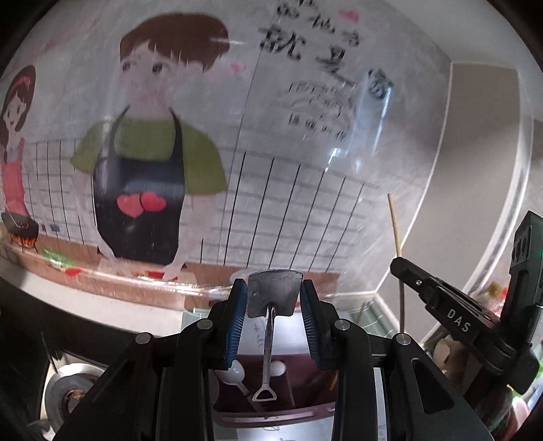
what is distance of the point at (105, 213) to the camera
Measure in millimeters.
263 millimeters

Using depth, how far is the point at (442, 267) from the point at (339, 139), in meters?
0.323 meters

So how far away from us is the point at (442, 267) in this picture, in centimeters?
31.3 centimeters

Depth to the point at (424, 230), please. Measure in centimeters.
37.2 centimeters

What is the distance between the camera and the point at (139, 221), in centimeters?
28.4 centimeters

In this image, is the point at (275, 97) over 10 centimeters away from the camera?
yep

